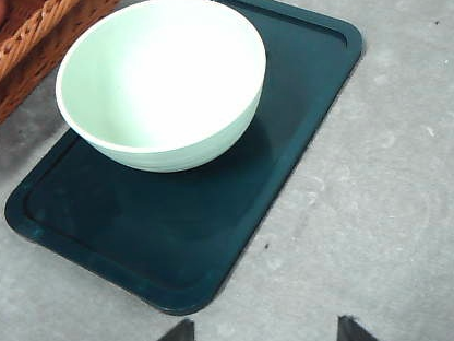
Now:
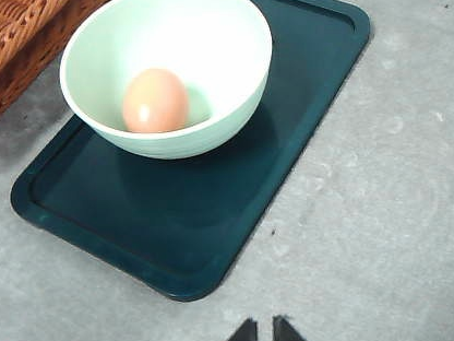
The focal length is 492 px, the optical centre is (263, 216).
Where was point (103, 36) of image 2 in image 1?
[98, 52]
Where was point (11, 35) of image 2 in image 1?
[6, 51]
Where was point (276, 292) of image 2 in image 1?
[270, 306]
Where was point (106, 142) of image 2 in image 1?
[100, 155]
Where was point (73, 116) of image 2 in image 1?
[68, 130]
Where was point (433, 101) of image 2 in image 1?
[424, 115]
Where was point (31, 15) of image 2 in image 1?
[26, 32]
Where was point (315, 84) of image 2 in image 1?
[308, 99]
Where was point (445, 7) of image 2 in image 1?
[436, 23]
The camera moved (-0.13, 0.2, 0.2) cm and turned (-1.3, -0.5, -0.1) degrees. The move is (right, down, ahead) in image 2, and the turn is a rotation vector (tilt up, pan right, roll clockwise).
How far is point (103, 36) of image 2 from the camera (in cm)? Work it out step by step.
Match in image 1: (98, 52)
Lens distortion: small
Without the rotation = (98, 52) rotated by (1.3, 0.5, 0.1) degrees = (102, 40)
Disparity in y = 40 - 36 = 4 px, too small to triangulate
Depth by eye ~ 33.3 cm
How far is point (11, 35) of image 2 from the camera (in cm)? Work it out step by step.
Match in image 1: (6, 51)
Lens distortion: small
Without the rotation = (6, 51) rotated by (1.3, 0.5, 0.1) degrees = (10, 39)
Disparity in y = 39 - 35 = 4 px, too small to triangulate
Depth by eye ~ 32.6 cm
